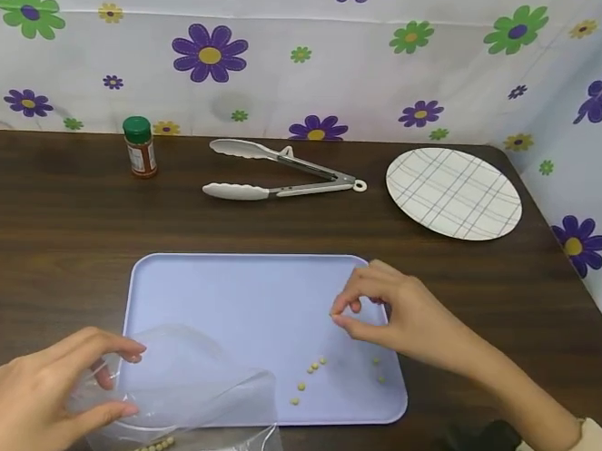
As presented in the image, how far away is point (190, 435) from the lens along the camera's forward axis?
1.338ft

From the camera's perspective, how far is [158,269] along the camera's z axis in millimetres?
484

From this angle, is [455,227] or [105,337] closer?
[105,337]

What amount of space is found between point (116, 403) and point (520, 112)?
73.9 cm

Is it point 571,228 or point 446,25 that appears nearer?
point 446,25

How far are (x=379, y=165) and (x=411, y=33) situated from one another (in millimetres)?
211

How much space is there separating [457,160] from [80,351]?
2.158 ft

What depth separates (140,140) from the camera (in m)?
0.545

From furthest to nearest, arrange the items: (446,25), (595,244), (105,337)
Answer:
(595,244)
(446,25)
(105,337)

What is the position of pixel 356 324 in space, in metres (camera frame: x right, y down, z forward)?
(0.045, 0.093, 0.363)

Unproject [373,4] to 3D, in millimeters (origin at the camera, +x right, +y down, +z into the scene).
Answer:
(83, -290, 523)

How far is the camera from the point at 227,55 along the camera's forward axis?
0.546 meters

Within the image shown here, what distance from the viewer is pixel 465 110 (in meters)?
0.710

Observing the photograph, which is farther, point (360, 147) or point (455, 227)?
point (360, 147)

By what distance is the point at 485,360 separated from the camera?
1.130 feet

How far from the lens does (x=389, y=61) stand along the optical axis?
1.969ft

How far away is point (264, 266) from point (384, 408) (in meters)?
0.211

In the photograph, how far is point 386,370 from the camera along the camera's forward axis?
0.479 m

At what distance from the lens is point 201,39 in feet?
1.701

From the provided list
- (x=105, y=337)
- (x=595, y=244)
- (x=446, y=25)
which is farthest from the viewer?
(x=595, y=244)

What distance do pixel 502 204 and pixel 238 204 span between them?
39.5 cm

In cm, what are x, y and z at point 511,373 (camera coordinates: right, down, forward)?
(15.6, 12.4, 34.4)

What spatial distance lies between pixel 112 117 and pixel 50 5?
0.189 meters
